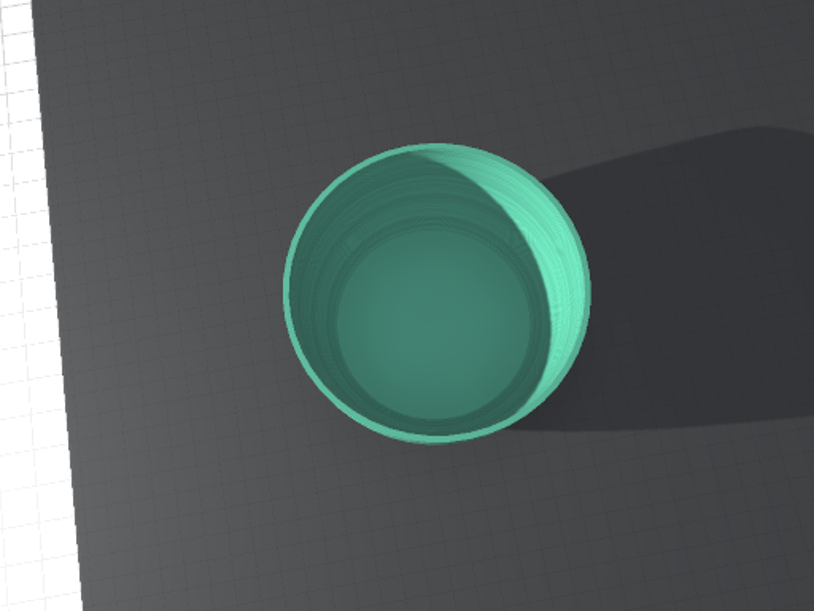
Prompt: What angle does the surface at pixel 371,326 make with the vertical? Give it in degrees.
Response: 90 degrees

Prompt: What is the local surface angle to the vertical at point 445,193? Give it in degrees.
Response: 12 degrees

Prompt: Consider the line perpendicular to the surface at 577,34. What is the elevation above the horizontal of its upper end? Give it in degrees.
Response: 90 degrees

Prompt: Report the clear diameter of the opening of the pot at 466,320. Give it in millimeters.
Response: 141 mm

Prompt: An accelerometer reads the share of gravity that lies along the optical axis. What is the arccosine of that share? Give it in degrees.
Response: 13 degrees

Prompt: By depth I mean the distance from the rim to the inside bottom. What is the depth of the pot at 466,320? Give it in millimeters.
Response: 82 mm

